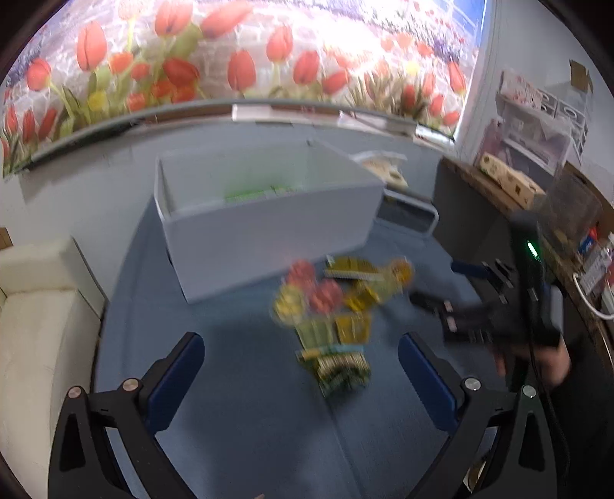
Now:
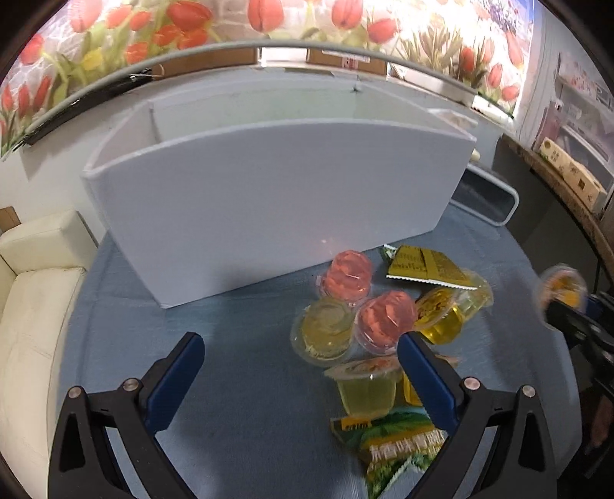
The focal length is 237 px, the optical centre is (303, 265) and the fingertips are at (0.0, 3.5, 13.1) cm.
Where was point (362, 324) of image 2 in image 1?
[310, 302]
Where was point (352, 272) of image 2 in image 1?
[303, 273]
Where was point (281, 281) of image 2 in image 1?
[261, 282]
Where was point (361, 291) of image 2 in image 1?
[309, 284]
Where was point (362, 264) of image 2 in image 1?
[309, 268]
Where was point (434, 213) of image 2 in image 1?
[359, 233]
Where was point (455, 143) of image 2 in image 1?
[367, 190]
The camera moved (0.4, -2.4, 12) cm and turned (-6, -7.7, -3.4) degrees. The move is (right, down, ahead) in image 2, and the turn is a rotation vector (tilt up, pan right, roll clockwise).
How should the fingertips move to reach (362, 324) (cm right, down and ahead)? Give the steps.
In image 1: (310, 302)
Lens distortion: small
Without the rotation = (310, 302) rotated by (6, 7.7, 3.4) degrees = (340, 278)
Parallax in y = 278 - 324 = -46 px
Pixels from centre = 278 - 265 = 13 px
Depth = (focal length × move down - pixels from centre × move ahead) / parallax = (237 × (-2.4) - 13 × 12) / (-46) = (-568.8 - 156) / (-46) = -724.8 / (-46) = 15.8 cm
Right of the camera ≈ 4.1 cm
Down from the camera ≈ 4.1 cm
From the fingertips = (right, down, depth) - fingertips = (4.1, 4.1, 15.8) - (0.0, 3.5, 13.1) = (4.1, 0.6, 2.7) cm
If I closed now, would that point be between the fingertips? no
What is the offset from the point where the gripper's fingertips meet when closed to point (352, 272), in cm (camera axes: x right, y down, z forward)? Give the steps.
In image 1: (303, 273)
Lens distortion: small
Without the rotation = (303, 273) rotated by (6, 7.7, 3.4) degrees = (335, 249)
Parallax in y = 249 - 272 = -23 px
Pixels from centre = 249 - 265 = -16 px
Depth = (focal length × move down - pixels from centre × move ahead) / parallax = (237 × (-2.4) - (-16) × 12) / (-23) = (-568.8 - (-192)) / (-23) = -376.8 / (-23) = 16.4 cm
Right of the camera = (x - centre x) × depth / focal length = (352 - 303) × 16.4 / 237 = 3.4 cm
Down from the camera = (y - centre y) × depth / focal length = (272 - 265) × 16.4 / 237 = 0.5 cm
From the fingertips = (right, down, depth) - fingertips = (3.4, 0.5, 16.4) - (0.0, 3.5, 13.1) = (3.4, -3.0, 3.3) cm
If I closed now, would that point be between the fingertips? no
